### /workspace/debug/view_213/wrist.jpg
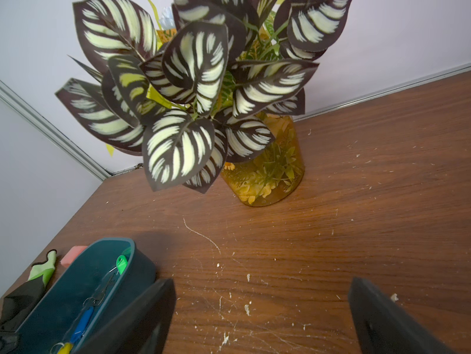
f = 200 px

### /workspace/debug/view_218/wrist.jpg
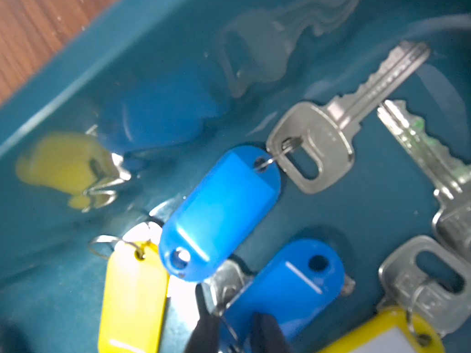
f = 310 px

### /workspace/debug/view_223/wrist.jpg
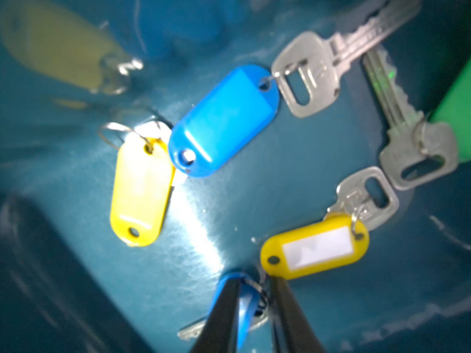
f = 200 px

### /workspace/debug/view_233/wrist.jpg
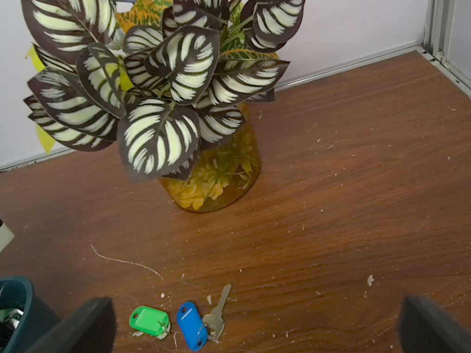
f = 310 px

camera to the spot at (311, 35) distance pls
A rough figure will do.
540 millimetres

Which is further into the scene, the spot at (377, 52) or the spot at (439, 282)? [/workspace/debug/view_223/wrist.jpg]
the spot at (439, 282)

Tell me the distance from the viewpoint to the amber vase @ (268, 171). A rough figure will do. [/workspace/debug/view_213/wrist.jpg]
306 millimetres

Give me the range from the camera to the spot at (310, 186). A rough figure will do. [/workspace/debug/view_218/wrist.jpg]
97 millimetres

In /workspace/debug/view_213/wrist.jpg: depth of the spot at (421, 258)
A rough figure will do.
188 millimetres

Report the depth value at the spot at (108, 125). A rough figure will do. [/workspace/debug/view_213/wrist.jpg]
159 millimetres

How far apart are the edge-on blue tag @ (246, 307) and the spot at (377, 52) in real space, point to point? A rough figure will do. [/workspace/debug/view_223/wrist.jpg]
109 millimetres

